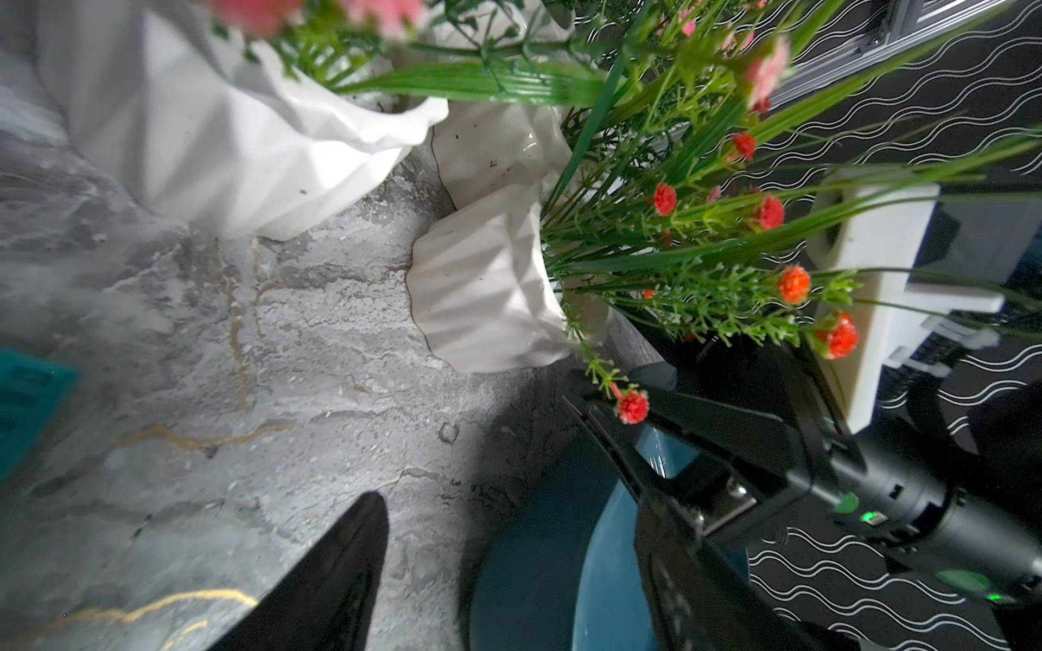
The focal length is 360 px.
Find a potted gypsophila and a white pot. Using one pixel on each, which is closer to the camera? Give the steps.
Potted gypsophila: at (638, 234), depth ≈ 13.7 cm
White pot: at (486, 310), depth ≈ 16.9 cm
Compare the depths: 13.7 < 16.9
Closer to the camera: potted gypsophila
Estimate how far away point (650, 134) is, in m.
0.134
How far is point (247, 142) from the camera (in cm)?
9.4
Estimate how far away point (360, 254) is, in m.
0.176
